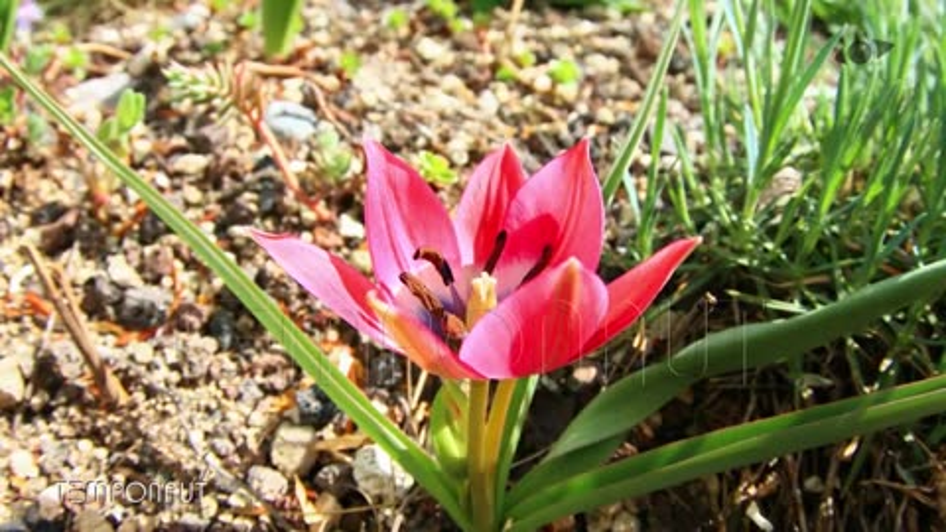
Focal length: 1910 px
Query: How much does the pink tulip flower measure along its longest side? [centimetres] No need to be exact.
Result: 7 cm
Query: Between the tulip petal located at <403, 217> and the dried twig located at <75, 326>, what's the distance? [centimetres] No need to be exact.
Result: 8 cm
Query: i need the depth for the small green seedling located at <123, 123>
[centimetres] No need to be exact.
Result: 39 cm
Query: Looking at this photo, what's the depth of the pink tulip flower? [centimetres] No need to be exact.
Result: 31 cm
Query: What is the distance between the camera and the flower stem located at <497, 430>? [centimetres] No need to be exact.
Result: 31 cm
